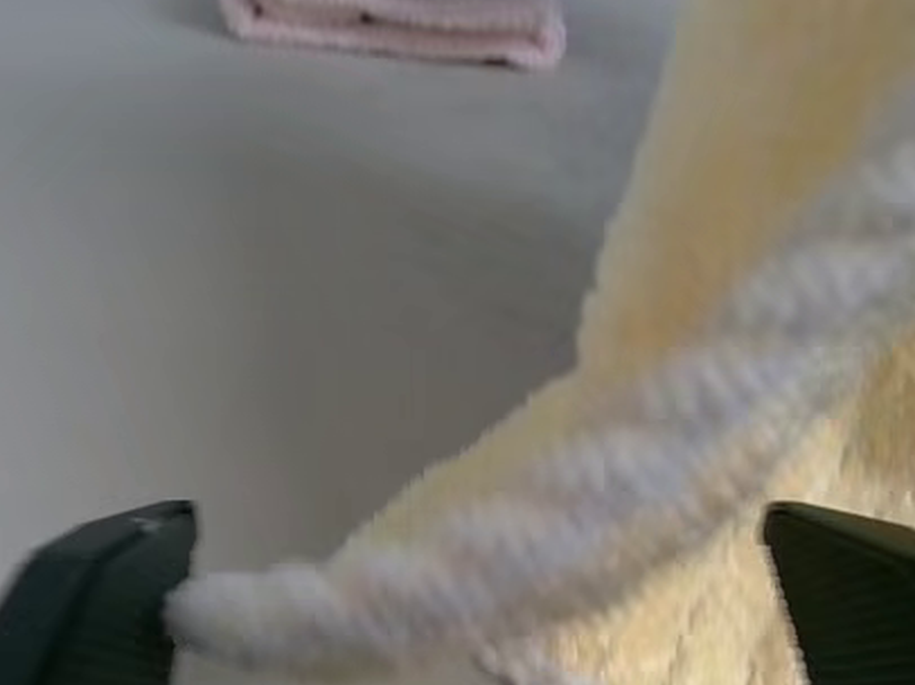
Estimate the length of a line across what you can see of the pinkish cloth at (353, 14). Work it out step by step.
Physical span ~ 14.1 cm
Opposite edges: (223, 3), (564, 32)
Span in pixels = sqrt((564 - 223)**2 + (32 - 3)**2) = 342 px
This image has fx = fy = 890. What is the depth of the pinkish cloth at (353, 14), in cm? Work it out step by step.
Depth = focal length * physical span / span in pixels = 890 * 14.1 / 342 = 36.7 cm
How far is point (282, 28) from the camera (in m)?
0.359
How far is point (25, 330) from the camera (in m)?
0.204
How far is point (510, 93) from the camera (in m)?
0.354
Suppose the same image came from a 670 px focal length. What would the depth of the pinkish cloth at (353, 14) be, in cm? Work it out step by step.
Depth = focal length * physical span / span in pixels = 670 * 14.1 / 342 = 27.6 cm
